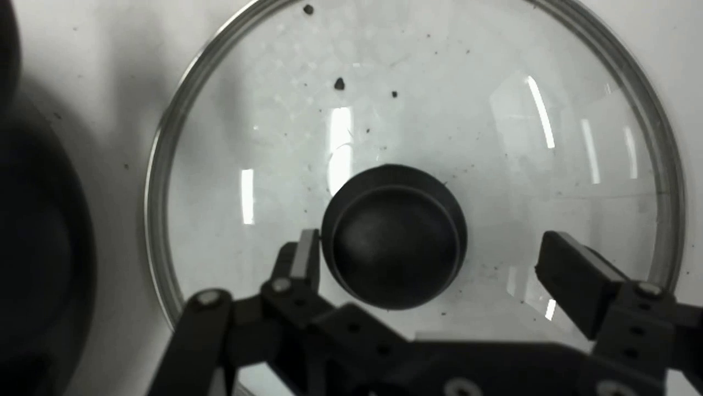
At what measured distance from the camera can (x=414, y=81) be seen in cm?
19.5

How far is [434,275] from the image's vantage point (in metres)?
0.159

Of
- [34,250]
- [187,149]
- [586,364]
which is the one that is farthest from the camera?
[187,149]

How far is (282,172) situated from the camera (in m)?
0.207

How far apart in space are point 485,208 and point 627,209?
6.4 cm

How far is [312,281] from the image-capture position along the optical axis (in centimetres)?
12.6

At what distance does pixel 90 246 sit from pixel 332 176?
5.10 inches

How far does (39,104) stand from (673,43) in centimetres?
32.0

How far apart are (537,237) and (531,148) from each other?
0.043 metres

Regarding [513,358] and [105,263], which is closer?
[513,358]

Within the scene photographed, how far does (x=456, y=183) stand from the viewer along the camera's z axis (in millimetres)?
198

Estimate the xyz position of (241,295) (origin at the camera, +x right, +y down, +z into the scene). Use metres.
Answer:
(-0.060, 0.052, 0.218)

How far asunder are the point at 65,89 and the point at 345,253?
0.604 feet

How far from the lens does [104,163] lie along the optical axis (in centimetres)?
22.2

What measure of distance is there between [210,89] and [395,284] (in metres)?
0.136

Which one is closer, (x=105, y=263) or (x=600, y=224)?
(x=600, y=224)

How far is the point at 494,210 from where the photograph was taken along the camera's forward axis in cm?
19.7

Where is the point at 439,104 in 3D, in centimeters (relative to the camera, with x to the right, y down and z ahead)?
(4.2, -4.6, 19.4)

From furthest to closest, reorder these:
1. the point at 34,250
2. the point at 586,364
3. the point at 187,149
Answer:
the point at 187,149, the point at 34,250, the point at 586,364

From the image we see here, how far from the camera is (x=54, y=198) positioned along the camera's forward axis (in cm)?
18.6

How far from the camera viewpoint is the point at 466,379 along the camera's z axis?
0.075m

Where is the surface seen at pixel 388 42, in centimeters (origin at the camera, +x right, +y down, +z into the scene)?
(1.7, -7.6, 19.4)
